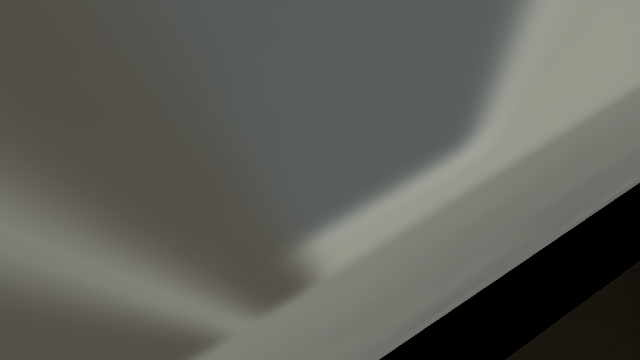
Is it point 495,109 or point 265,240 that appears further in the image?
point 495,109

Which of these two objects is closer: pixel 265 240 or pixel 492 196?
pixel 265 240

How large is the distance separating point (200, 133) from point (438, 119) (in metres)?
0.106

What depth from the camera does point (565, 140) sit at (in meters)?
0.271

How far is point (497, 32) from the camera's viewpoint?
0.373 ft

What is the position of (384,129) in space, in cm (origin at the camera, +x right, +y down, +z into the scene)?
(2.7, -2.1, 12.2)

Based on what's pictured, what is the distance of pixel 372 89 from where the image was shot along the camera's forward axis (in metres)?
0.102

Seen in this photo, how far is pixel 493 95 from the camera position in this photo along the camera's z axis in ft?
0.482

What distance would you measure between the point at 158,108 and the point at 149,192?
2.9 centimetres

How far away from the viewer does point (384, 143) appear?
13.0 cm

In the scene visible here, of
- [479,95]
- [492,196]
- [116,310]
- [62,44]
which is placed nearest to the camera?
[62,44]

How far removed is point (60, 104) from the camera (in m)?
0.061

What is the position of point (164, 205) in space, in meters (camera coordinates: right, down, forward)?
(-0.049, 0.008, 0.094)

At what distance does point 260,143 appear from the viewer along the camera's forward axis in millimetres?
95

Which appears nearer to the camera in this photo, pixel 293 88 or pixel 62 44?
pixel 62 44

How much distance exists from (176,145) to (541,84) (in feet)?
0.619

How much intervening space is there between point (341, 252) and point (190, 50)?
0.158 m

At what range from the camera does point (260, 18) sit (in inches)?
2.69

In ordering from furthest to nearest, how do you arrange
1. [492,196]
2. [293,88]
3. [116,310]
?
[492,196], [116,310], [293,88]

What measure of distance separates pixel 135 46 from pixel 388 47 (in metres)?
0.069

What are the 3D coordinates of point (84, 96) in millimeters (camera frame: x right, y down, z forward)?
(-50, -18, 62)

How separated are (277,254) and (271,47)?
108 mm

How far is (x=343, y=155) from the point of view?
12.1cm
